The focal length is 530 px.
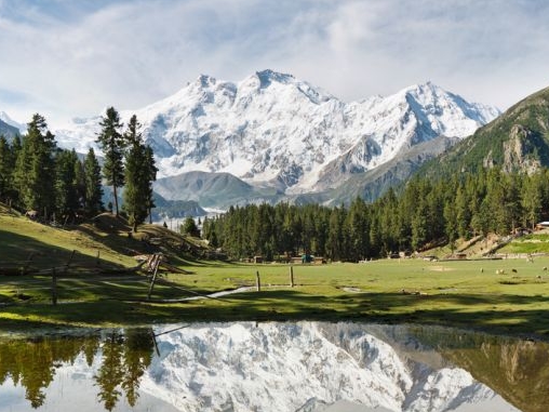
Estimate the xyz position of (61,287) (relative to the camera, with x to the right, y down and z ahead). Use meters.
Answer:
(-21.49, 8.19, 53.10)

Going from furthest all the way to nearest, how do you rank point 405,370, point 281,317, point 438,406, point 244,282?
point 244,282, point 281,317, point 405,370, point 438,406

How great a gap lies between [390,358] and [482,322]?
14518mm

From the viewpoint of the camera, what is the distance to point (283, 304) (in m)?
54.0

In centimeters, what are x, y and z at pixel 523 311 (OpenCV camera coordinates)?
(2206, 940, 4656)

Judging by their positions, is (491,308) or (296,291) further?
(296,291)

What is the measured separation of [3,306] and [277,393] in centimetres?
2705

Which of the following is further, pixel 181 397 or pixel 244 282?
pixel 244 282

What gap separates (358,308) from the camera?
51280 millimetres

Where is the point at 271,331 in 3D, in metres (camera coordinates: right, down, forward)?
(-0.21, 9.87, 41.36)

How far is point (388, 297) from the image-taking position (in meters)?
59.0

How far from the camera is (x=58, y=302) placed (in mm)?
46936

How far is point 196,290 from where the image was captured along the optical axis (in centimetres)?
6369

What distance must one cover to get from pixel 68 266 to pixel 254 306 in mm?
24779

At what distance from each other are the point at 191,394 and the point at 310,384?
6132 millimetres

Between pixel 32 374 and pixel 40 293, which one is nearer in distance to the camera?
pixel 32 374

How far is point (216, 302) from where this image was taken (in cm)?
5422

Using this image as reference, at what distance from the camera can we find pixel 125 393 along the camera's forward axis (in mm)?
23877

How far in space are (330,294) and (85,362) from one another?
37.4 m

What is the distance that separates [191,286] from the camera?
68071 mm

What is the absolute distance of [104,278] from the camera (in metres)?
65.2

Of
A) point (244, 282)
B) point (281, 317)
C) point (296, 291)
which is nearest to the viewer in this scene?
point (281, 317)

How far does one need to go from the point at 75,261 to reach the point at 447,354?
183ft
